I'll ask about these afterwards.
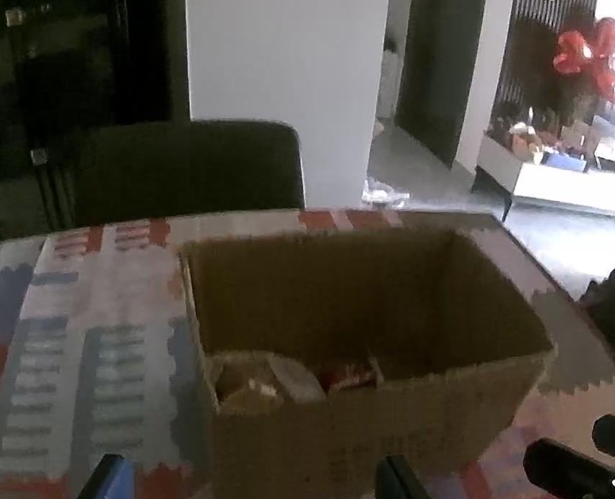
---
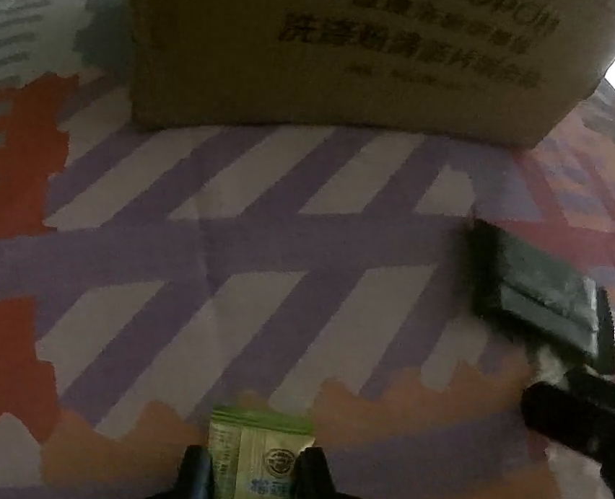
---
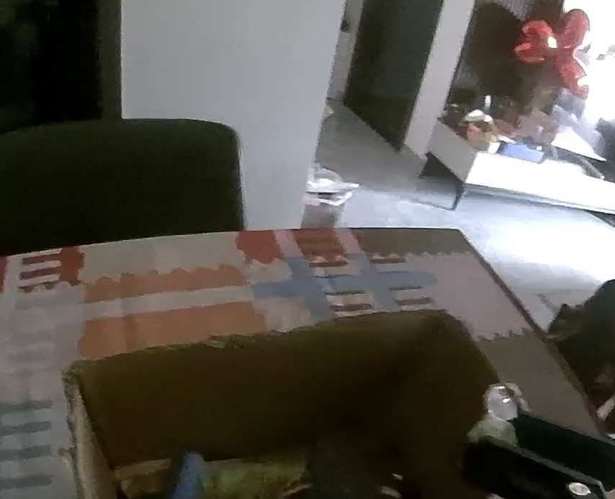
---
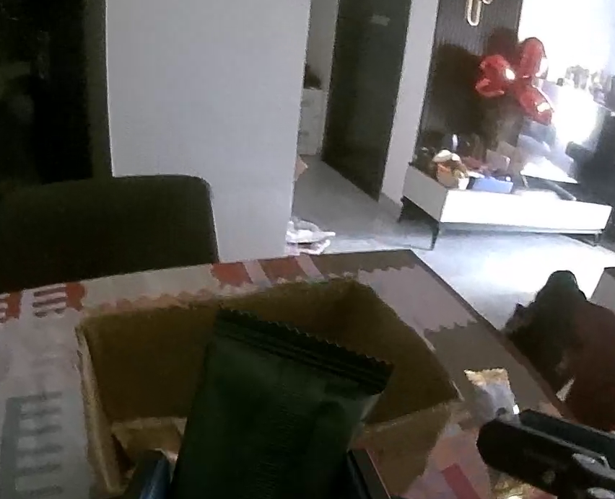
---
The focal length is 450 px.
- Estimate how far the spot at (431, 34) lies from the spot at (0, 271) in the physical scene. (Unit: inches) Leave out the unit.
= 95.8
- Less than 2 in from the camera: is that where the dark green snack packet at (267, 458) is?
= no
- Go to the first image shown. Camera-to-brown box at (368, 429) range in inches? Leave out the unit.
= 9.4
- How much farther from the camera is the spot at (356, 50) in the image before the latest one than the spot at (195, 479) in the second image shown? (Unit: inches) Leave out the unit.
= 124.3
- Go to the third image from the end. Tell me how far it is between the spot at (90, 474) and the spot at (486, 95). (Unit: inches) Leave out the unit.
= 8.9
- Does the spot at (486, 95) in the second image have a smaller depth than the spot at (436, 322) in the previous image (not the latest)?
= yes
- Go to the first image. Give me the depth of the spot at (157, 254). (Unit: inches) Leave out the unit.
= 21.7
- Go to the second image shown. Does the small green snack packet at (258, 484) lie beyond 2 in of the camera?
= yes
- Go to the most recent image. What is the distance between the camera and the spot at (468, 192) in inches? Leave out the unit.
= 93.0
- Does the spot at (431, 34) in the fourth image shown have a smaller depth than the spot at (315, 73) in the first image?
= no
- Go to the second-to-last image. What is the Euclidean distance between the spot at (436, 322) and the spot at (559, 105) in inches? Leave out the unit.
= 113.8
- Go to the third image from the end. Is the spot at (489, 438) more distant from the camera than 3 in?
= yes
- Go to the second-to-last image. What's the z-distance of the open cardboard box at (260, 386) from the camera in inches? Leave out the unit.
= 9.9
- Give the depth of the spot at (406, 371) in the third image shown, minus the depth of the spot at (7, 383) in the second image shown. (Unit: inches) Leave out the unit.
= 7.7
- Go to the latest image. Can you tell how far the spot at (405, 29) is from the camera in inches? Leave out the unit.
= 102.1
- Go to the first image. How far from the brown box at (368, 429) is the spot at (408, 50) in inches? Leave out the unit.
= 140.4
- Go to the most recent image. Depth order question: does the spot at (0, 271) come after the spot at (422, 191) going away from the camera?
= no
